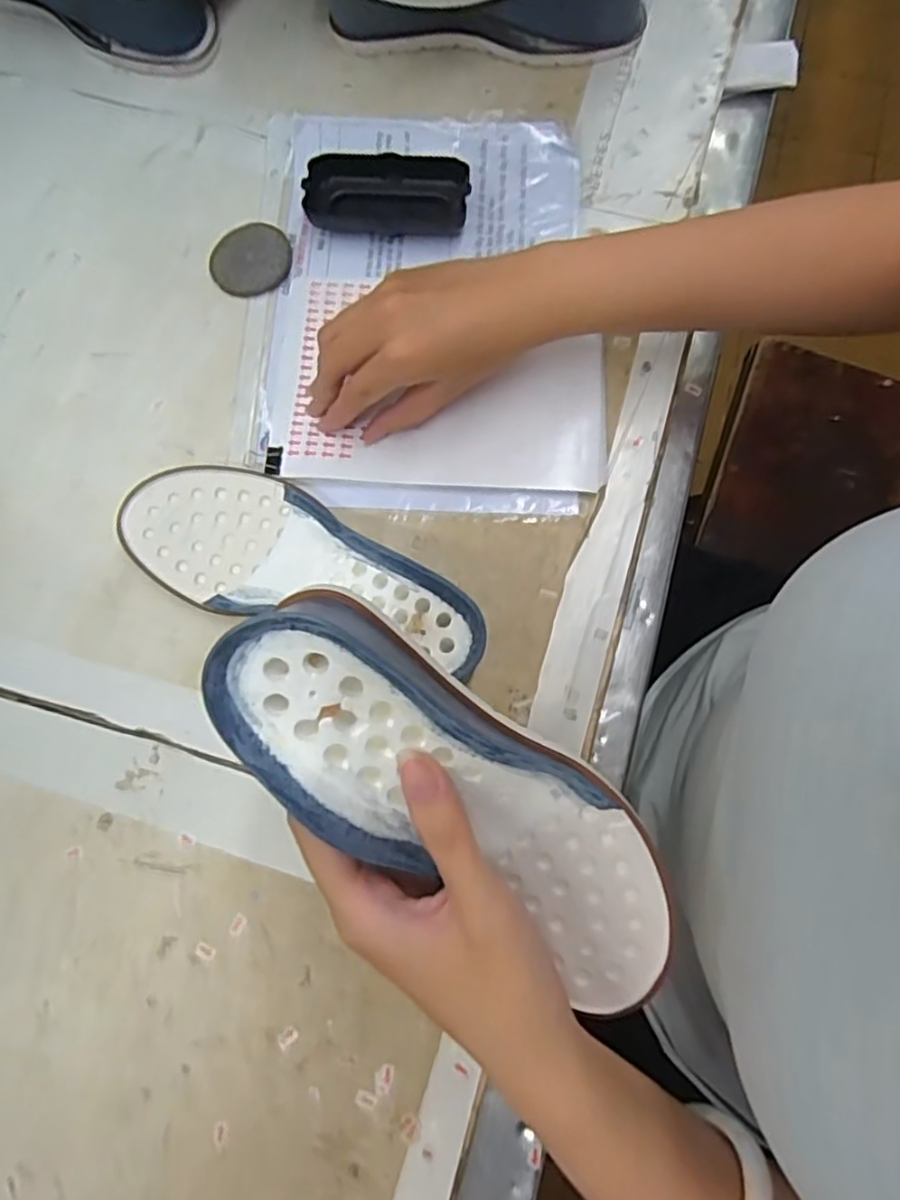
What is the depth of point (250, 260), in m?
0.467
